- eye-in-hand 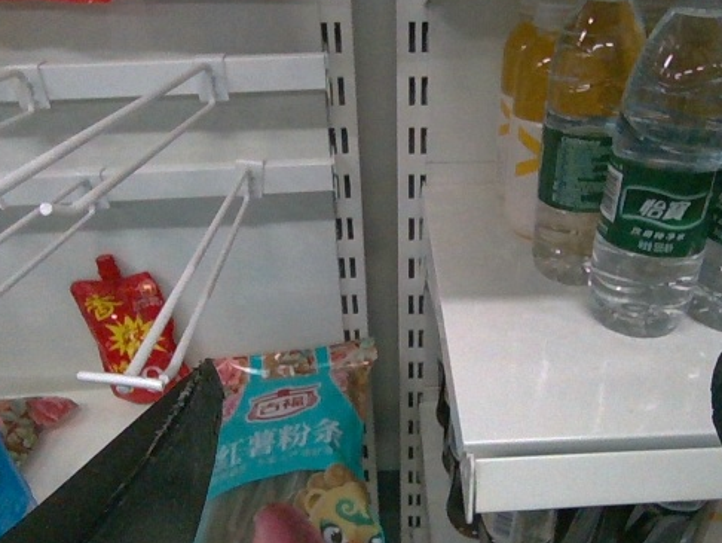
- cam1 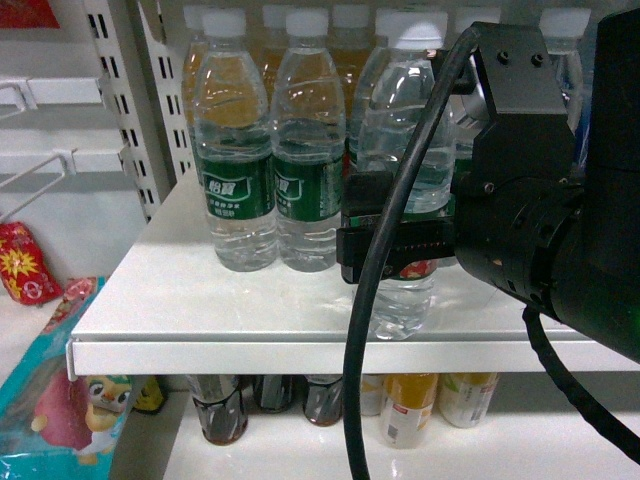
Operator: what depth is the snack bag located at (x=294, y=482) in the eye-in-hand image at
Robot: 0.53 m.
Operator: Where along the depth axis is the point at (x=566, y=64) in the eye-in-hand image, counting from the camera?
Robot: 0.37 m.
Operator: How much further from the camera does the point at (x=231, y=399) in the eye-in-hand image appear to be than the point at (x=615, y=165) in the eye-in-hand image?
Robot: 0.33 m.
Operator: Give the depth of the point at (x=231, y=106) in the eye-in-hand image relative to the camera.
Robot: 0.55 m.
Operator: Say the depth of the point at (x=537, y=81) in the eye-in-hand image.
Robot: 0.43 m.
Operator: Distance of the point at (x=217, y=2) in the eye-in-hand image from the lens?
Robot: 0.51 m.
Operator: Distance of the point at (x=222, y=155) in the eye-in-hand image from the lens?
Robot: 0.57 m.
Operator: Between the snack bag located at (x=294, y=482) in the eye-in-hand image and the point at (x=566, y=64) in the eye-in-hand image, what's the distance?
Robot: 0.40 m.
